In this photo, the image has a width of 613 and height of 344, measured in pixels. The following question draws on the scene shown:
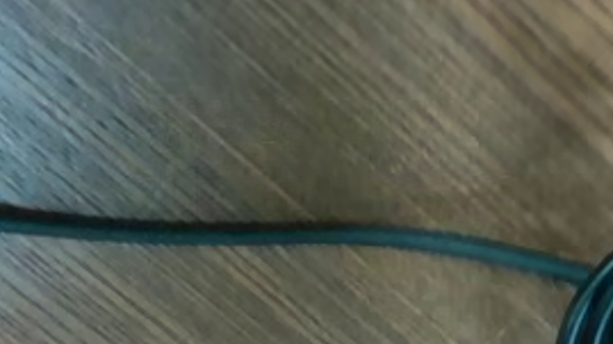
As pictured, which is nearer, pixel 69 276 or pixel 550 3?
pixel 550 3

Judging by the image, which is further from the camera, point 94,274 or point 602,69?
point 94,274

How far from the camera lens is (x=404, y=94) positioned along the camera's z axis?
13.6 cm

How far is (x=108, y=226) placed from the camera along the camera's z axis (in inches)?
5.82

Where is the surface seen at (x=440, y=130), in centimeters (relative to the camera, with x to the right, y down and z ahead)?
(2.5, -0.8, 13.6)

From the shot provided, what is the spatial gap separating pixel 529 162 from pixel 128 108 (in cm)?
7.5

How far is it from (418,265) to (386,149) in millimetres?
23

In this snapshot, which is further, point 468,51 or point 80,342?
point 80,342

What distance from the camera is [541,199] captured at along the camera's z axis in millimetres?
134

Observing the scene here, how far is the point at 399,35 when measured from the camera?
13.5cm

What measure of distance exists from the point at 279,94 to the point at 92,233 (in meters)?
0.04

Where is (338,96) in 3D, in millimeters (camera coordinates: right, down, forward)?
(7, -14, 138)

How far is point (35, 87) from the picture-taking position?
148 millimetres

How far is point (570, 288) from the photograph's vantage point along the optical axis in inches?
5.31

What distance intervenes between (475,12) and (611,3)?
0.081 ft

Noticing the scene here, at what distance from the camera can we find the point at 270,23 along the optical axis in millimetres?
139

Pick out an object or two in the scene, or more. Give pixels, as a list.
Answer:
- thin black cables (395, 238)

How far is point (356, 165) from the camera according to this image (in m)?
0.14
